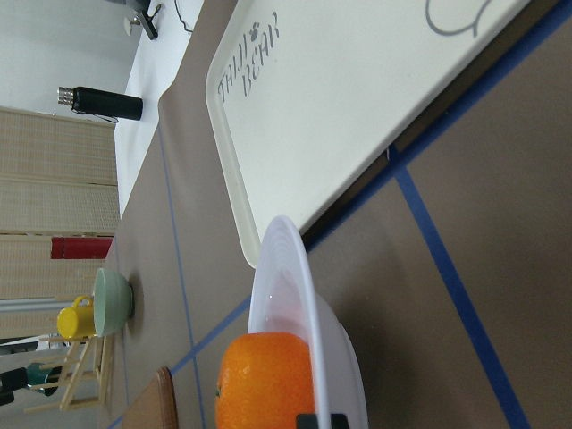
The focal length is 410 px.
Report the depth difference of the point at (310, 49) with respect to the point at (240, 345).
14 cm

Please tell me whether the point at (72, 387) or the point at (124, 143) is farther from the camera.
the point at (124, 143)

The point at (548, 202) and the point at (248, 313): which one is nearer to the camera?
the point at (548, 202)

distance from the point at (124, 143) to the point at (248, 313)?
123 cm

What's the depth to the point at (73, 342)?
104 cm

